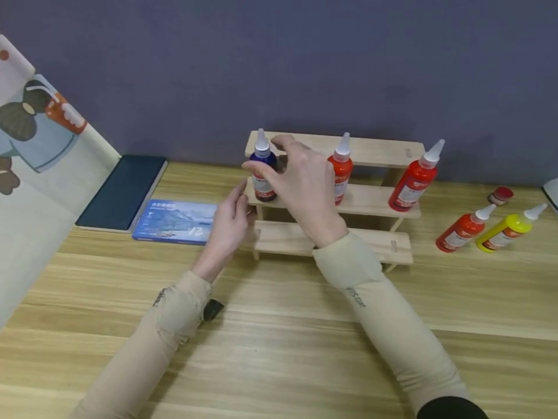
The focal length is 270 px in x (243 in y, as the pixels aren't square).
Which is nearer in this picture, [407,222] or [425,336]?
[425,336]

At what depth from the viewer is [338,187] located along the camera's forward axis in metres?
0.40

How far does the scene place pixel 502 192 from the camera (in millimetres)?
568

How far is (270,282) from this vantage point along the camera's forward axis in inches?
19.01

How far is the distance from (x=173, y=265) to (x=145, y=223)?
11.7 cm

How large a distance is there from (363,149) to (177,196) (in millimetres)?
395

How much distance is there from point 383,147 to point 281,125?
0.588 feet

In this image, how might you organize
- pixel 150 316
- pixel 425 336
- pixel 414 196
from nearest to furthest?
pixel 425 336, pixel 150 316, pixel 414 196

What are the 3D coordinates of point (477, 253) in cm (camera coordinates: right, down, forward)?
(38.1, 9.5, 50.7)

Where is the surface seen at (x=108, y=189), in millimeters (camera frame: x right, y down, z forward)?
(-361, -47, 593)

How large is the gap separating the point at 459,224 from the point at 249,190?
1.210 ft

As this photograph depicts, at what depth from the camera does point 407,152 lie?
0.44 m

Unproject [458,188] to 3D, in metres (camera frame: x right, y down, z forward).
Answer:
(0.416, -0.055, 0.614)

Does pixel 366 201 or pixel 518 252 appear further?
pixel 518 252

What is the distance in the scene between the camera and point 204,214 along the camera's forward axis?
1.824ft

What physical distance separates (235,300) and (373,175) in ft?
1.48

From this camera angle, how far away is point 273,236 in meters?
0.49

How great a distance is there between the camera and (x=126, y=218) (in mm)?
545

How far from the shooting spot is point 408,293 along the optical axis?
460 mm

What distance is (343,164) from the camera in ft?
1.24

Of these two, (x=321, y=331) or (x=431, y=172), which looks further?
(x=321, y=331)

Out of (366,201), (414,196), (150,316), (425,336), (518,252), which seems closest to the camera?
(425,336)

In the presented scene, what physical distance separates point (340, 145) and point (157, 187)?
442mm
